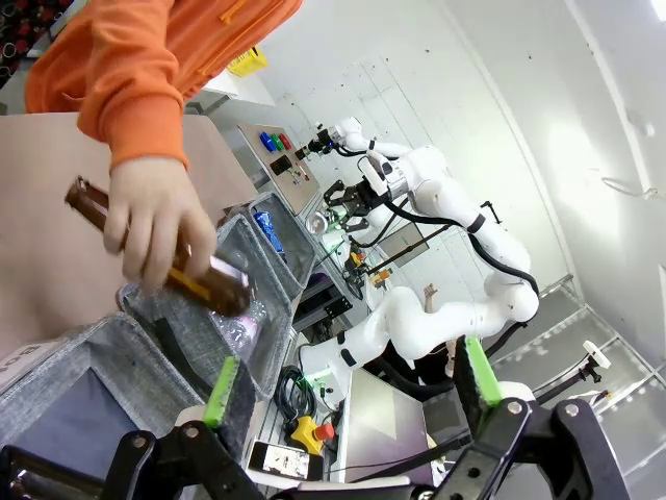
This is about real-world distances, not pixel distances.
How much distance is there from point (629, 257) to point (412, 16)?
8.295 ft

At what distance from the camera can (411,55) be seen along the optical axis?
2798 mm

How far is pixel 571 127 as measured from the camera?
6.711ft

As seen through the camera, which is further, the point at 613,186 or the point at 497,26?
the point at 497,26

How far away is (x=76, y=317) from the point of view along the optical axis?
0.360 m

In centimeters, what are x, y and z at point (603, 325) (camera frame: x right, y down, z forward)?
(236.1, 61.1, 267.6)

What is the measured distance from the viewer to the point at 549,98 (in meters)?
2.106

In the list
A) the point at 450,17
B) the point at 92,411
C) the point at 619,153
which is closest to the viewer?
the point at 92,411

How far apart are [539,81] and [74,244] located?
2.692 m

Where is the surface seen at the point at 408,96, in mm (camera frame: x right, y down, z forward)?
(624, -1325, 2913)

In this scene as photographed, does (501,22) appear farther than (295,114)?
No

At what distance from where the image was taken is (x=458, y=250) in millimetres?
3190

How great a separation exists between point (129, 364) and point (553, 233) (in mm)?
3558

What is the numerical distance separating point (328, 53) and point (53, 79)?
276.5cm

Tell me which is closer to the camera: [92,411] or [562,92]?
[92,411]

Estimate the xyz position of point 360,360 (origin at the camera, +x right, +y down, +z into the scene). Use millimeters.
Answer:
(76, 294, 1028)

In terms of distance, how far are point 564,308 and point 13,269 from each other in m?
3.795

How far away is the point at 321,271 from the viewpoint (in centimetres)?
209.0

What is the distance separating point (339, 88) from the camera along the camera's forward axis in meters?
2.959

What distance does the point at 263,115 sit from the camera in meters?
3.097

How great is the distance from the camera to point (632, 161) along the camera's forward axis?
1597 mm

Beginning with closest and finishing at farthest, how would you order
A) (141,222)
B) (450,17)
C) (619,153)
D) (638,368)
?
1. (141,222)
2. (619,153)
3. (638,368)
4. (450,17)

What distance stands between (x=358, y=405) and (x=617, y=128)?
1.958m
